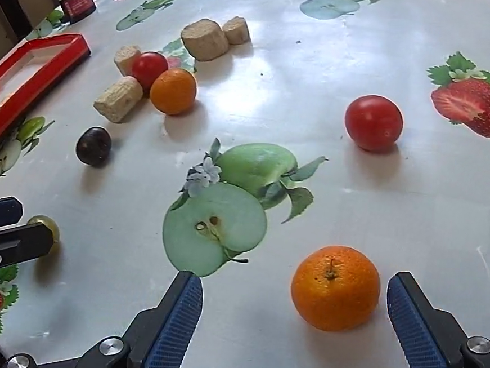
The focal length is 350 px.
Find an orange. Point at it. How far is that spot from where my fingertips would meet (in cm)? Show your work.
Where the fingertips would meet: at (295, 282), depth ≈ 12.9 cm
Orange: at (336, 287), depth ≈ 12.4 cm
Forward = object depth - fingertip depth = 12.4 - 12.9 = -0.5 cm
Right of the fingertips ≈ 1.5 cm
Down from the fingertips ≈ 0.0 cm
Distance = sqrt(forward^2 + right^2 + down^2) = sqrt((-0.5)^2 + 1.5^2 + 0.0^2) = 1.6 cm
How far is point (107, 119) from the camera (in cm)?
25.9
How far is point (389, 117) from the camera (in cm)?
17.9
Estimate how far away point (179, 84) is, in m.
0.226
